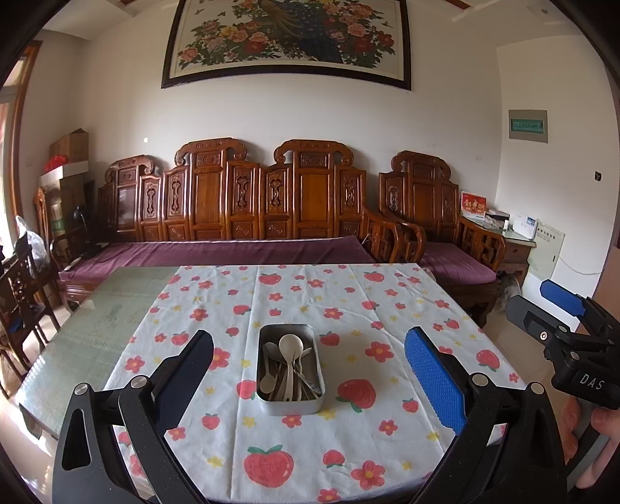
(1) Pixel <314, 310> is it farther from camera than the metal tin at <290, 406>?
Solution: Yes.
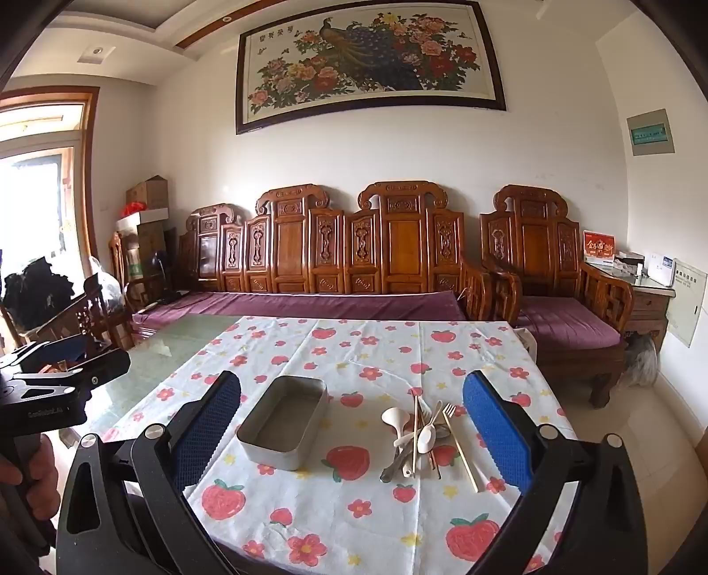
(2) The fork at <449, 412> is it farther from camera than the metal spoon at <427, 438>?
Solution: Yes.
